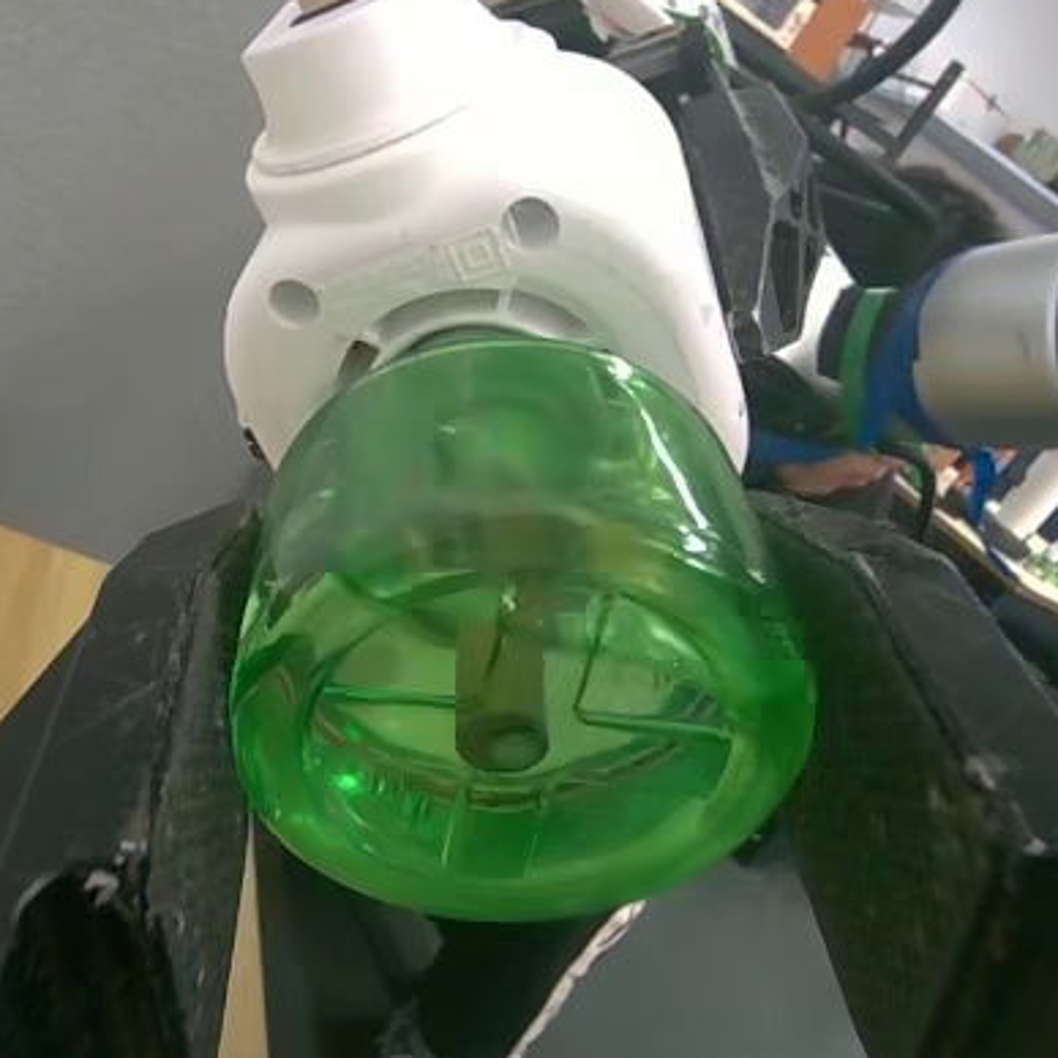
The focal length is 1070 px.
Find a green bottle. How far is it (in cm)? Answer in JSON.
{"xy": [524, 685], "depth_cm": 7.9}
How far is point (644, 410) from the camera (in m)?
0.089
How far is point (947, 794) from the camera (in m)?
0.061
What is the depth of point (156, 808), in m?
0.060
